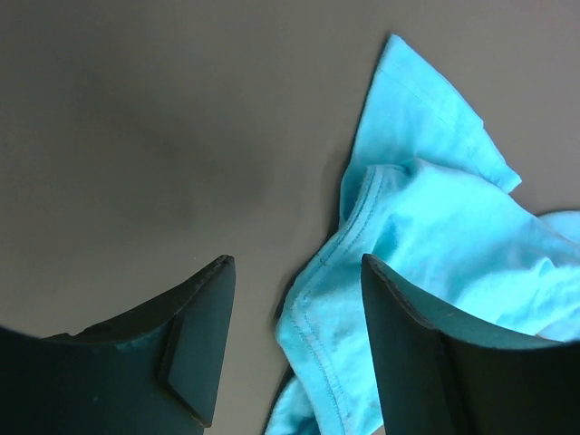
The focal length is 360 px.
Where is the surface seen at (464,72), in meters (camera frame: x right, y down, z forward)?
(0.110, -0.094, 0.227)

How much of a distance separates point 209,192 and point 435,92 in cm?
14.6

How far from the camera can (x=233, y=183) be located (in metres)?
0.170

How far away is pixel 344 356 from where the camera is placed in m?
0.204

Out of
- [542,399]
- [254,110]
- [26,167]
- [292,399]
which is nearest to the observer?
[542,399]

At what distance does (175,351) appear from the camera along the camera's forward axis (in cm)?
7.9

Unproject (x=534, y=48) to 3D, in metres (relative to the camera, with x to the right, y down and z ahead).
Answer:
(0.175, -0.124, 0.256)

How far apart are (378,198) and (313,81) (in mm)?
69

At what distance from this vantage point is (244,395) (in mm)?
214

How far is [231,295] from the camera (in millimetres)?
140

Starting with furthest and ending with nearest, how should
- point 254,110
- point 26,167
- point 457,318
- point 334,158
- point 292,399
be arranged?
point 292,399 → point 334,158 → point 254,110 → point 26,167 → point 457,318

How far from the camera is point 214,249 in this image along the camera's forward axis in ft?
0.575

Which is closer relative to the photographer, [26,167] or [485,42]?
[26,167]

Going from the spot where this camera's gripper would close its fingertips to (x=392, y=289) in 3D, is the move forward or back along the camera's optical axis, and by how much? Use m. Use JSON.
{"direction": "back", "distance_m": 0.045}

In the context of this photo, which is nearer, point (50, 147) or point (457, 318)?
point (457, 318)

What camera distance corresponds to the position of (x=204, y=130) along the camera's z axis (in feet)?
0.512

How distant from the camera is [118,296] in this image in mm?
158

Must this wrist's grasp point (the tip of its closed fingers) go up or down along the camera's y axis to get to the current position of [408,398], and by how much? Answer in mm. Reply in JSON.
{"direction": "down", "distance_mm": 25}

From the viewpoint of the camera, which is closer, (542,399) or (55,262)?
(542,399)

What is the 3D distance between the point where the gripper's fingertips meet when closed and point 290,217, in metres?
0.048

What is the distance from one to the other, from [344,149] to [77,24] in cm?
13.2

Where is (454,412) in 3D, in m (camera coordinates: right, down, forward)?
(0.029, 0.035, 0.063)

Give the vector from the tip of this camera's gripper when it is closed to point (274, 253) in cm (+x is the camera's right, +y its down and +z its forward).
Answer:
(-1.2, 0.0, 4.4)

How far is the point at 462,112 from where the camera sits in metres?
0.225

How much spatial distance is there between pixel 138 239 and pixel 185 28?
0.297 ft

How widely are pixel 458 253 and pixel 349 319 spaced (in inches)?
3.57

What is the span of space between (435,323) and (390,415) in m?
0.041
